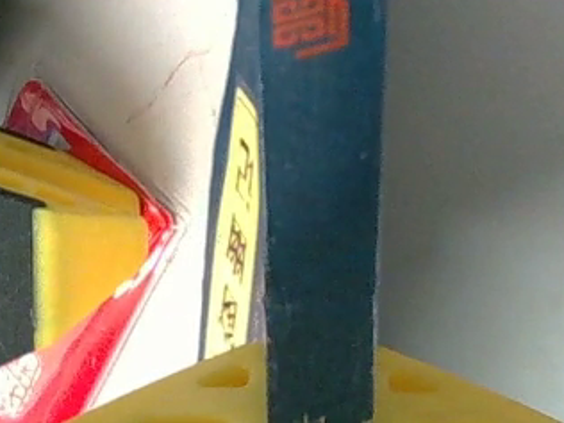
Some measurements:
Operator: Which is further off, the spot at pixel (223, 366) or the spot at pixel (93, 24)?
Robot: The spot at pixel (93, 24)
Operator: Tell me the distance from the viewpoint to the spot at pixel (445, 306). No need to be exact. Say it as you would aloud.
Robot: Seventeen centimetres
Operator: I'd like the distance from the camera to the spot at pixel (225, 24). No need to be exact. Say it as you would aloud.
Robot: Nineteen centimetres
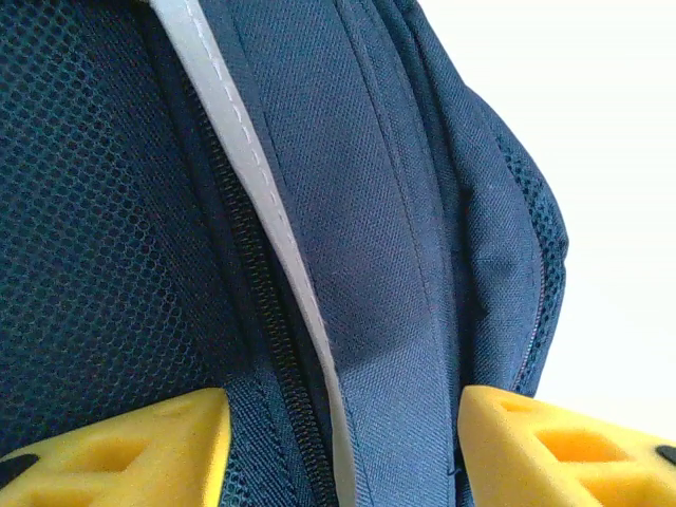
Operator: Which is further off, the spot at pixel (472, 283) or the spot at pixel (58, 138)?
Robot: The spot at pixel (472, 283)
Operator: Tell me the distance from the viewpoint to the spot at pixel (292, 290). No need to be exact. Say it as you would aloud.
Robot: Eight centimetres
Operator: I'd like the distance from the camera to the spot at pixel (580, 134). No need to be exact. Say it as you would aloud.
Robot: Thirty-one centimetres
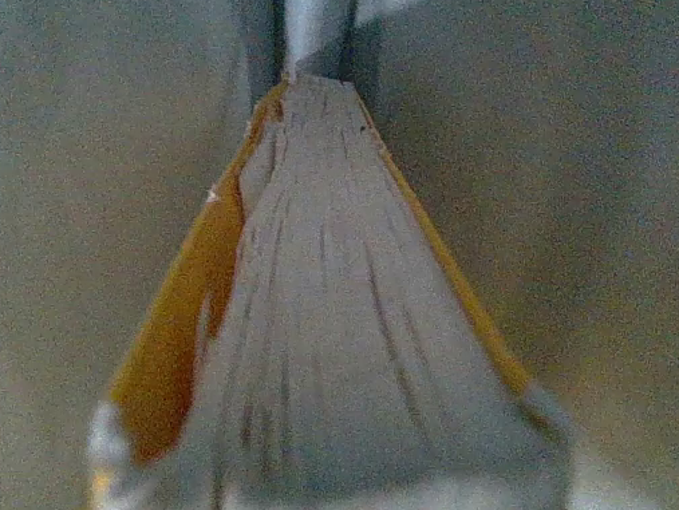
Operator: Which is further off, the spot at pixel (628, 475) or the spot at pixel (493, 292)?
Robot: The spot at pixel (493, 292)
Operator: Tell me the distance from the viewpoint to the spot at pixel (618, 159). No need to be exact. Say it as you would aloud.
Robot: Nineteen centimetres
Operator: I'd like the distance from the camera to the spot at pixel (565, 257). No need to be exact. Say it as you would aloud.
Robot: Nineteen centimetres
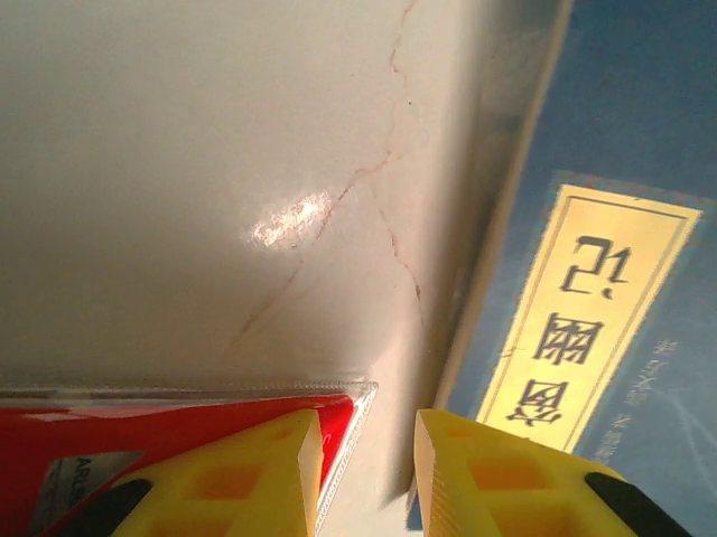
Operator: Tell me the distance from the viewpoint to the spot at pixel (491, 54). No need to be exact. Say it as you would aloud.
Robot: Nine centimetres
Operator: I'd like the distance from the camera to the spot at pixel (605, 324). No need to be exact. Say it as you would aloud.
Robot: Ten centimetres
